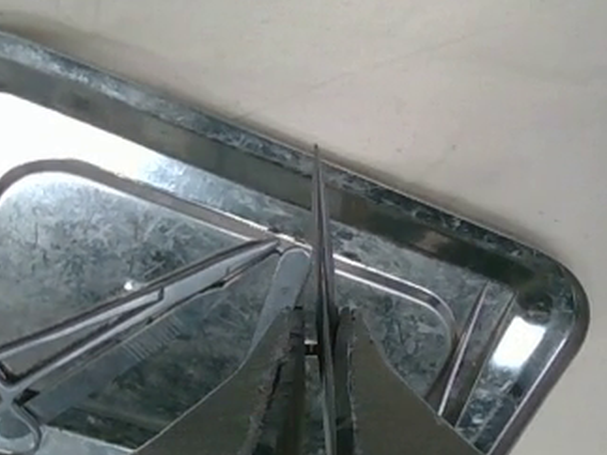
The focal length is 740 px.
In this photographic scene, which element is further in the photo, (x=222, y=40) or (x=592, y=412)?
(x=592, y=412)

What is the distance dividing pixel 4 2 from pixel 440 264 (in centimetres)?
16.1

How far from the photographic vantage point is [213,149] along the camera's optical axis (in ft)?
0.776

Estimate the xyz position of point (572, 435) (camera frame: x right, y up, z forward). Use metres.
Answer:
(0.111, -0.086, 0.297)

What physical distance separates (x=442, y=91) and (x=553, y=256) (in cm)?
7.6

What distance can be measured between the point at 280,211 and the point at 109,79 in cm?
6.8

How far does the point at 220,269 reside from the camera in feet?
0.838

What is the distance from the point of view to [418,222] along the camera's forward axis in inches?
9.79

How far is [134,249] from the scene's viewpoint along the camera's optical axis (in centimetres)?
25.1

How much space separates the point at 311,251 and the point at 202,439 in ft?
0.555

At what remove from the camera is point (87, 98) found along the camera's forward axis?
22.9cm

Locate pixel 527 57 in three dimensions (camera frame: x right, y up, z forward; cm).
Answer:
(7.2, 5.4, 22.7)

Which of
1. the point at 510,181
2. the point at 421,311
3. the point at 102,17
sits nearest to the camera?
the point at 102,17

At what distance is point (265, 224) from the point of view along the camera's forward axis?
24.9 centimetres

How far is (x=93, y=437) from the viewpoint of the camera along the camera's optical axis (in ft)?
0.929

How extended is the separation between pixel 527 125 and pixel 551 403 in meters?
0.119

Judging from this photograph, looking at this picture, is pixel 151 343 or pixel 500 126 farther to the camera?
pixel 151 343

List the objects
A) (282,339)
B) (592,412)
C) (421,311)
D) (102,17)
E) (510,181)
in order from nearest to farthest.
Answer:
(282,339) → (102,17) → (510,181) → (421,311) → (592,412)

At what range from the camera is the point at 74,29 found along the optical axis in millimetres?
220

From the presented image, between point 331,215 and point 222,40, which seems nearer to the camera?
point 222,40

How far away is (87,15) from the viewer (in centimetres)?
21.8

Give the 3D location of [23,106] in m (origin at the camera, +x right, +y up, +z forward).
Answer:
(-0.085, 0.037, 0.230)

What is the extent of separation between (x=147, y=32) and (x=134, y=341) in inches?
4.28
